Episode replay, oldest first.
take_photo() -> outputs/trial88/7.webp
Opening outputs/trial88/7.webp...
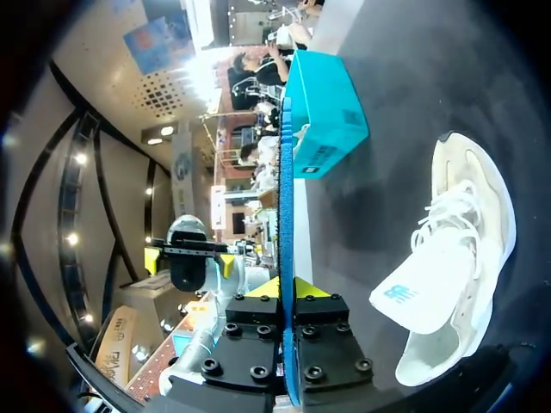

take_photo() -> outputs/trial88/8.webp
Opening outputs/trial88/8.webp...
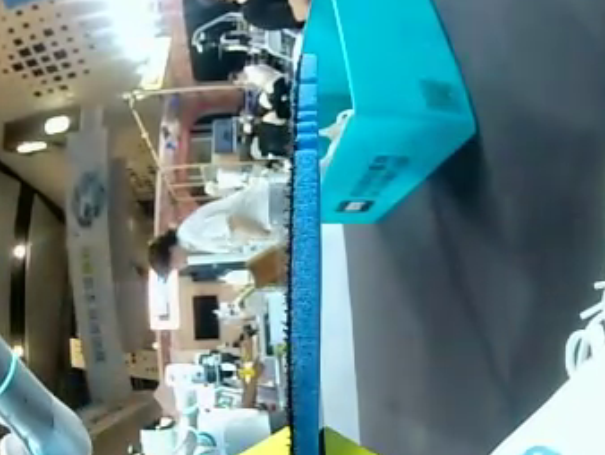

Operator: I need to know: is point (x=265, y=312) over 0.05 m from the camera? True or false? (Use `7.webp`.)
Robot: true
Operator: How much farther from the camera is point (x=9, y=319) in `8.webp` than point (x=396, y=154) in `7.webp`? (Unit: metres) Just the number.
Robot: 5.27
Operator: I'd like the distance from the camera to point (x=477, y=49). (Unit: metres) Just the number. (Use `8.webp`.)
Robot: 0.35
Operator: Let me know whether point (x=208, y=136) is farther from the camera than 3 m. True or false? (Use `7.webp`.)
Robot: true
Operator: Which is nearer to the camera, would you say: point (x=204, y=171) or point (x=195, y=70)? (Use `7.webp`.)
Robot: point (x=195, y=70)
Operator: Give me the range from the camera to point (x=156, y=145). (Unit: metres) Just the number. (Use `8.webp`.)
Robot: 6.41
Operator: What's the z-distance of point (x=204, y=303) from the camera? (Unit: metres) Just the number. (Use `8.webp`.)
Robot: 6.53
